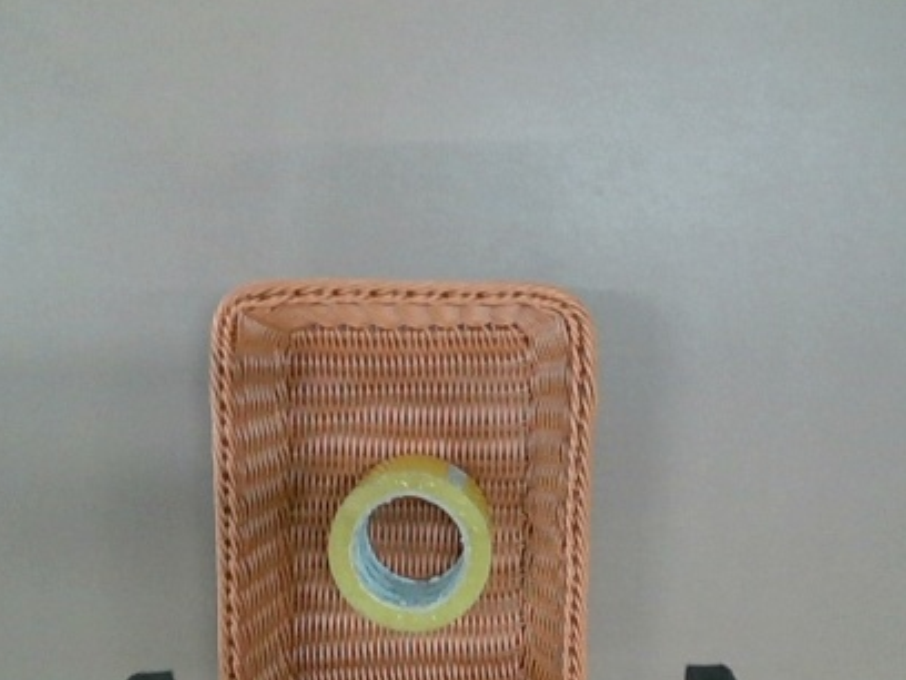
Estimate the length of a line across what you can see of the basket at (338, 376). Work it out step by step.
Actual size ≈ 23.9 cm
Opposite edges: (218, 532), (587, 532)
Size in the image = 587 - 218 = 369 px
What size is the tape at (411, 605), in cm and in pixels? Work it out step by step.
Actual size ≈ 11.8 cm
Opposite edges: (409, 456), (409, 630)
Size in the image = 630 - 456 = 174 px
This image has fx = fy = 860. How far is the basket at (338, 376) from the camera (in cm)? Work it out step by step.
Depth = focal length * actual size / size in the image = 860 * 23.9 / 369 = 55.7 cm
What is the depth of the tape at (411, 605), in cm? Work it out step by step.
Depth = focal length * actual size / size in the image = 860 * 11.8 / 174 = 58.3 cm
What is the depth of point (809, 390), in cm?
59.9
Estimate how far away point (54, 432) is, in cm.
60.6
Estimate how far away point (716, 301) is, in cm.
59.2
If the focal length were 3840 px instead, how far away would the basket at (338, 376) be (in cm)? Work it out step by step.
Depth = focal length * actual size / size in the image = 3840 * 23.9 / 369 = 248.7 cm
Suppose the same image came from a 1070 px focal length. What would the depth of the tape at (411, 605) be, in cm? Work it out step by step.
Depth = focal length * actual size / size in the image = 1070 * 11.8 / 174 = 72.6 cm
